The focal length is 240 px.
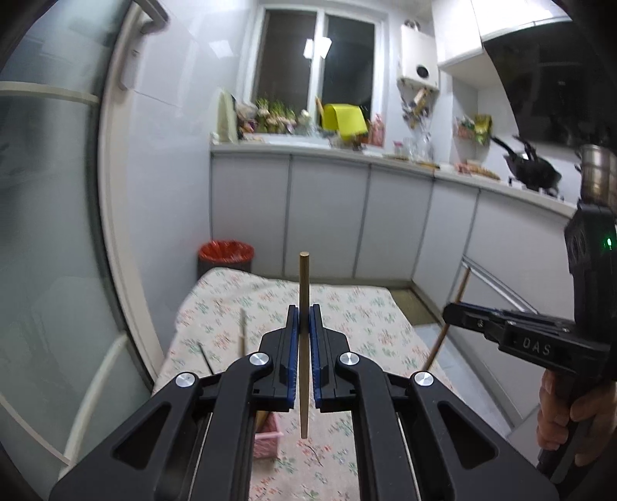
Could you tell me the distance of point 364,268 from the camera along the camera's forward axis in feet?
4.32

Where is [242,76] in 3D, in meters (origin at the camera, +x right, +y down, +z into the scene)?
(-0.466, -1.345, 1.376)

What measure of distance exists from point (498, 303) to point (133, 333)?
1.09 m

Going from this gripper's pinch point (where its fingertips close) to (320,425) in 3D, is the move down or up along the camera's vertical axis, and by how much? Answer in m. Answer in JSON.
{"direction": "down", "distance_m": 0.255}

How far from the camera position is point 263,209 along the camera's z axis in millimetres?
1144

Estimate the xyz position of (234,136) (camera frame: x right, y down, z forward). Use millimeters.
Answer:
(-389, -661, 1172)

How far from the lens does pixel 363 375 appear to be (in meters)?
0.07

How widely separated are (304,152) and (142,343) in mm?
1001

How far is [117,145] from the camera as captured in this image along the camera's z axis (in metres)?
0.23

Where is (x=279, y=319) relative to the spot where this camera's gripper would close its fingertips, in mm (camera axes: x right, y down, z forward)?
(-63, 131, 459)

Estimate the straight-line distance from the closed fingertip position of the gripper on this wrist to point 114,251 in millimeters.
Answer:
307

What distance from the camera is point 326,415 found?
34.6 cm

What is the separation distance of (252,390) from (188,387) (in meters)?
0.02

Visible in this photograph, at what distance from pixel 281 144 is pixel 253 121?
25.42 inches

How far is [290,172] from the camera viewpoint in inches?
42.78

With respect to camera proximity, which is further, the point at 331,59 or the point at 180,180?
the point at 331,59

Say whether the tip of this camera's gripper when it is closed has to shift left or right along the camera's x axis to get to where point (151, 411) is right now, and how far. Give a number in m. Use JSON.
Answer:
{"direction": "left", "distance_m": 0.045}

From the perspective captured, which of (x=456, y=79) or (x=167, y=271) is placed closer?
(x=167, y=271)

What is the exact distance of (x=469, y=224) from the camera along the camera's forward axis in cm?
87.5

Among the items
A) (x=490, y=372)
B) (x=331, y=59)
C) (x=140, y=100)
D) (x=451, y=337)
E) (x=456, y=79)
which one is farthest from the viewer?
(x=331, y=59)

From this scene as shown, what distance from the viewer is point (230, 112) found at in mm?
1094

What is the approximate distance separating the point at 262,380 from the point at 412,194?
1.30 meters

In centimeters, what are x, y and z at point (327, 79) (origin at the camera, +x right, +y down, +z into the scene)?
(18.0, -135.1, 146.7)

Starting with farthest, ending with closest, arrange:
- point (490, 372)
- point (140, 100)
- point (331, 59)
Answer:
point (331, 59) > point (490, 372) > point (140, 100)

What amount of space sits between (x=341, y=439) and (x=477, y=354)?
0.82 metres

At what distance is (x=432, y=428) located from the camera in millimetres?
43
